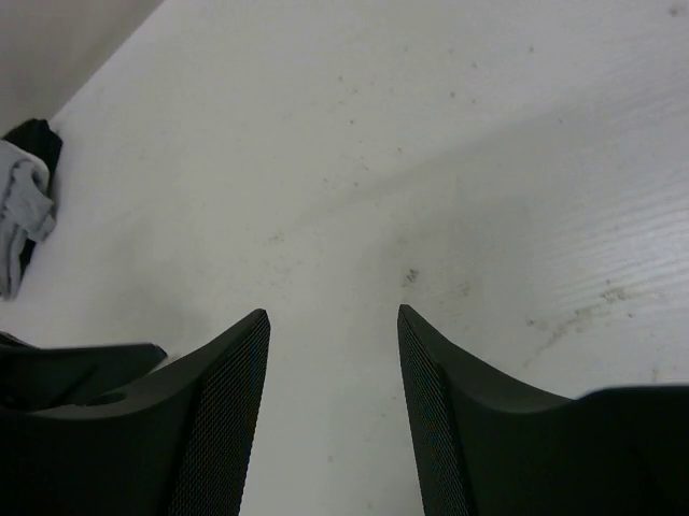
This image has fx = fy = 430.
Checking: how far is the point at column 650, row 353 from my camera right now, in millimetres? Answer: 167 millimetres.
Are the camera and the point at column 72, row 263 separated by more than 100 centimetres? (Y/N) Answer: N.
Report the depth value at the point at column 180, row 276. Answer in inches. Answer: 14.7 inches.
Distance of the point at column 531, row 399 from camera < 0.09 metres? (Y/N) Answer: Y.
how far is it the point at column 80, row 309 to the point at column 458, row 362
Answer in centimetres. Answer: 51.2 centimetres.
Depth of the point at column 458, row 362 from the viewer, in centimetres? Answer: 9.4 centimetres.
